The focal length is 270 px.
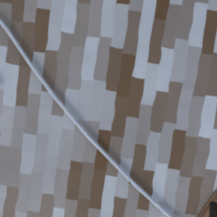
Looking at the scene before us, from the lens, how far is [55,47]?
0.223m

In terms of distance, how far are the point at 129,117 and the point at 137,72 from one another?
0.037 meters

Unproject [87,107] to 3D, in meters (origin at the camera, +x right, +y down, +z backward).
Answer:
(-0.017, -0.001, -0.227)

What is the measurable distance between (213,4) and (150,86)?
0.265 ft

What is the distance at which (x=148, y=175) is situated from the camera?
0.753 ft

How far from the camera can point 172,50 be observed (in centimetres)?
21.7

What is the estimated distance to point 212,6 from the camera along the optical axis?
0.691 feet

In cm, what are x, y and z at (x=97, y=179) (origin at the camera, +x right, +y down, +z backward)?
(-0.9, 6.0, -23.3)

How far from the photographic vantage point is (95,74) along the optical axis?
0.223 metres

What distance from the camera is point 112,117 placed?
226mm

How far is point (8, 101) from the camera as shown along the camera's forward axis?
23.1 centimetres

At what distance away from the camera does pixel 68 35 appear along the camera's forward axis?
22.2 cm

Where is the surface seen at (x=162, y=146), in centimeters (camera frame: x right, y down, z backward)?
(4.6, 3.2, -22.6)

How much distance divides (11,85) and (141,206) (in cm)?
15.0

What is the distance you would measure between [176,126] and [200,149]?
28mm

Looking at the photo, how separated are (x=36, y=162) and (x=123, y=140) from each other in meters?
0.076

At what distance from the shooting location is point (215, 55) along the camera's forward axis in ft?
0.704
